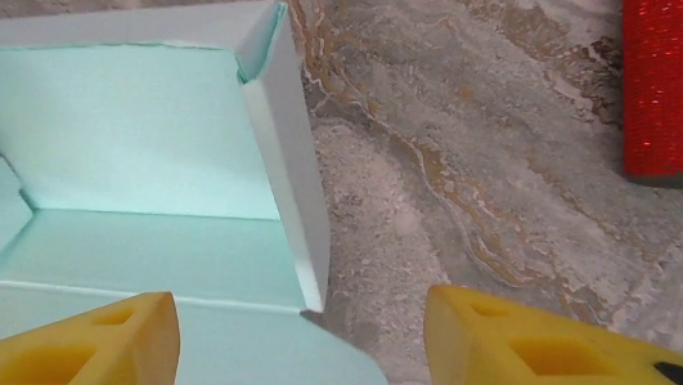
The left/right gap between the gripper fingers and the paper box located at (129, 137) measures 65 mm left.
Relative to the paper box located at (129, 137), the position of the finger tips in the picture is lower.
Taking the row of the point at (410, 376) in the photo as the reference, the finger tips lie above it.
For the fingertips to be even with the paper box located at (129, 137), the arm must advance 104 mm.
